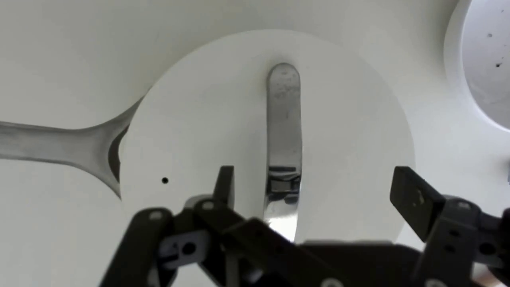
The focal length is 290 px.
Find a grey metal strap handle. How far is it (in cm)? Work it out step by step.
Position in the image: (284, 81)
Opposite edges: (267, 151), (302, 152)
Span in the image = √((302 − 267)² + (152 − 151)²) = 35 px
True span ≈ 2.1 cm
Distance = focal length × true span / span in the image = 290 × 2.1 / 35 = 17.4 cm
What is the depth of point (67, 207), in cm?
31.6
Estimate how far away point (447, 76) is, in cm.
30.5
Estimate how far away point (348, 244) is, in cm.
9.7
